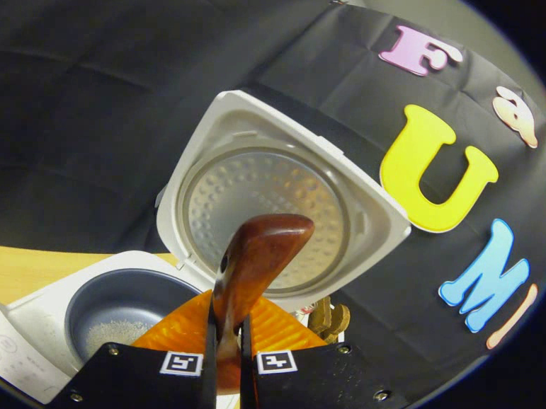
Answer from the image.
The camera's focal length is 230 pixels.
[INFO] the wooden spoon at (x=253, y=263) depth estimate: 8.1 centimeters
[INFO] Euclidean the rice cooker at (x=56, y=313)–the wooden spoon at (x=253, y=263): 31.4 centimeters
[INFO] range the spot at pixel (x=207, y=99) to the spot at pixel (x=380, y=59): 64.1 centimeters
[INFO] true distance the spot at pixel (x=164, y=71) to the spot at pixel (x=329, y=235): 77.0 centimeters
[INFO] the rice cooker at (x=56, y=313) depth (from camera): 15.9 centimeters
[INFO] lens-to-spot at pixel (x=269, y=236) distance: 7.8 centimeters
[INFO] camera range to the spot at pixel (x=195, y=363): 5.9 centimeters
